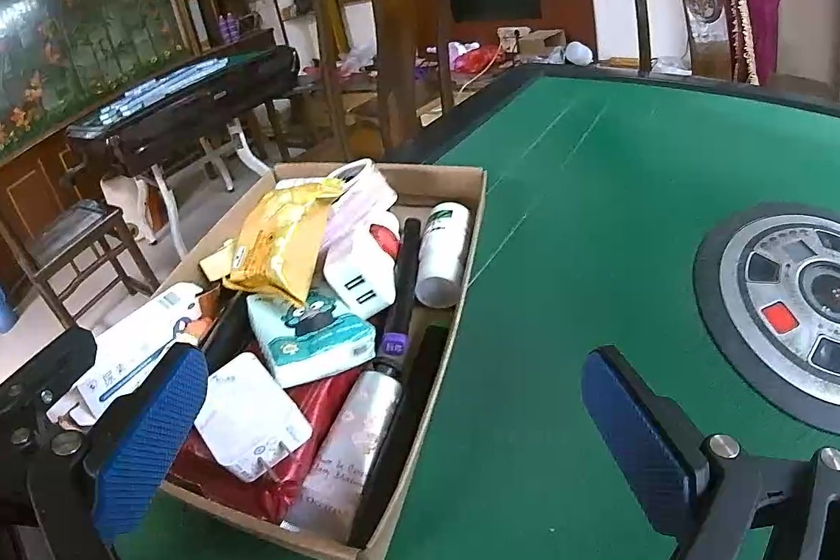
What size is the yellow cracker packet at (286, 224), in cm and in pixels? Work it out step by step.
Physical size ~ 7.0 cm
Edges: (263, 293), (301, 182)
Apparent size = sqrt((301 - 263)**2 + (293 - 182)**2) = 117 px
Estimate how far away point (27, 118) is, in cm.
200.1
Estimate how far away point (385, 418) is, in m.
0.205
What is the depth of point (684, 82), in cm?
54.4
